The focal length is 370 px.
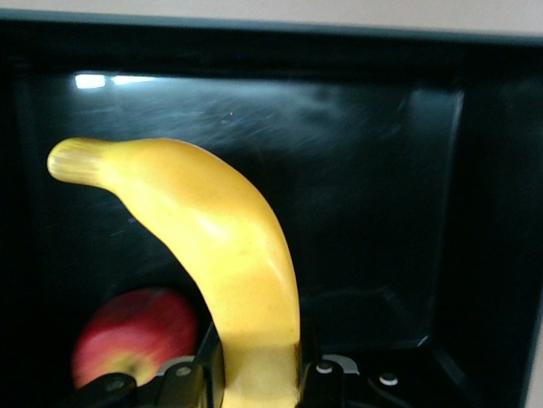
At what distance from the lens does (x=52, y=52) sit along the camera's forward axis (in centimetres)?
21.9

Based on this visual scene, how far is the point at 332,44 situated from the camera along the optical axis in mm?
180

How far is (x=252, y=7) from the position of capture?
0.241 meters

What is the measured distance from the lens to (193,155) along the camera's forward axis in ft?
0.421

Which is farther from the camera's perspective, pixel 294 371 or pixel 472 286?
pixel 472 286

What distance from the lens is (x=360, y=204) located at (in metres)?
0.278

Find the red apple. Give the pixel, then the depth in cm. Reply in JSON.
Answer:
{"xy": [133, 335], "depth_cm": 23.7}

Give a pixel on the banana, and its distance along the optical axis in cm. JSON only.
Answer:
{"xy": [218, 245], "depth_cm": 12.1}

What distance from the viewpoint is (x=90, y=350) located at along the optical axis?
0.766 feet

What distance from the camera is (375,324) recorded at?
0.306m

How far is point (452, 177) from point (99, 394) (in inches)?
10.39

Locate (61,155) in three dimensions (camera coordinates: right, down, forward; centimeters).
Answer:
(-7.1, -1.7, 12.8)

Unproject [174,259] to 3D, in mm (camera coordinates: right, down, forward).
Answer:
(-73, 42, 281)

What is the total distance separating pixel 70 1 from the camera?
23.4cm

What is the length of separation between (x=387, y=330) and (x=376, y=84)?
199 millimetres

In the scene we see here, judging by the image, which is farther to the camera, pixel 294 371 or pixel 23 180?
pixel 23 180

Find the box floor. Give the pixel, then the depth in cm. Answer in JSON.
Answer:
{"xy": [380, 206], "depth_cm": 28.0}

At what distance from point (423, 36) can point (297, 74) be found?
103mm

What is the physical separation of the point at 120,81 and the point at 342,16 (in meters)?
0.154

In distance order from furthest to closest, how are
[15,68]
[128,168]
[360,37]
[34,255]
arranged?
[34,255] > [15,68] > [360,37] > [128,168]
